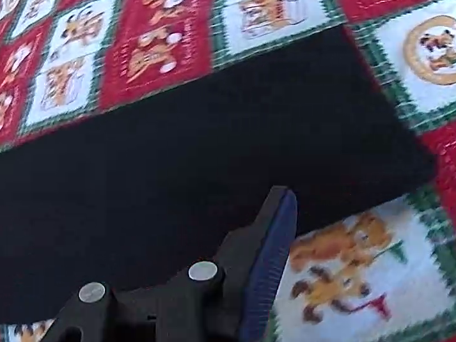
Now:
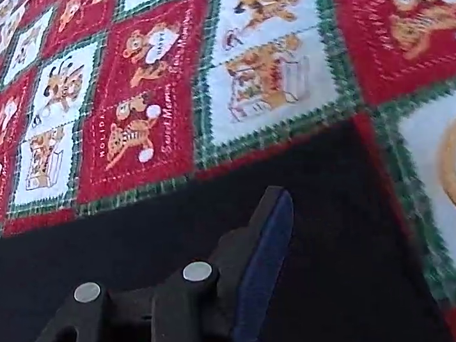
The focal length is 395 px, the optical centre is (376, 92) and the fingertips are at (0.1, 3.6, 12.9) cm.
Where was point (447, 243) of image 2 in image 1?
[412, 96]
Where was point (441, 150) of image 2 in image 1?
[404, 44]
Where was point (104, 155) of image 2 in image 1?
[126, 72]
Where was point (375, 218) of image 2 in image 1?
[359, 87]
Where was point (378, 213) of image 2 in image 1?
[361, 84]
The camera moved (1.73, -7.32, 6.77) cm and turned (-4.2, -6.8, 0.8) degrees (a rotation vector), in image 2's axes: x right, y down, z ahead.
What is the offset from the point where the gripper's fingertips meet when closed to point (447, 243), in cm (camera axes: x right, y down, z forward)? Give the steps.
Same point in image 1: (412, 96)
Lens distortion: large, but it has little effect on this depth
Without the rotation = (412, 96) rotated by (4.2, 6.8, -0.8) degrees = (460, 66)
Shift in y = 66 - 243 = -177 px
Pixels from centre = 66 - 92 = -26 px
Depth = (focal length * move down - pixels from centre * move ahead) / shift = (395 * (-7.32) - (-26) * 6.77) / (-177) = (-2891.4 - (-176.02)) / (-177) = -2715.38 / (-177) = 15.3 cm
Right of the camera ~ 3.0 cm
Down from the camera ~ 6.2 cm
From the fingertips = (right, down, depth) - fingertips = (3.0, 6.2, 15.3) - (0.1, 3.6, 12.9) = (2.9, 2.6, 2.4) cm
Between the fingers? no
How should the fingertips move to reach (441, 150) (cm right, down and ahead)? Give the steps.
Same point in image 1: (404, 44)
Lens distortion: small
Without the rotation = (404, 44) rotated by (4.2, 6.8, -0.8) degrees = (451, 13)
Shift in y = 13 - 150 = -137 px
Pixels from centre = 13 - 92 = -79 px
Depth = (focal length * move down - pixels from centre * move ahead) / shift = (395 * (-7.32) - (-79) * 6.77) / (-137) = (-2891.4 - (-534.83)) / (-137) = -2356.57 / (-137) = 17.2 cm
Right of the camera = (x - centre x) * depth / focal length = (441 - 376) * 17.2 / 395 = 2.8 cm
Down from the camera = (y - centre y) * depth / focal length = (150 - 92) * 17.2 / 395 = 2.5 cm
From the fingertips = (right, down, depth) - fingertips = (2.8, 2.5, 17.2) - (0.1, 3.6, 12.9) = (2.7, -1.1, 4.3) cm
Between the fingers? no
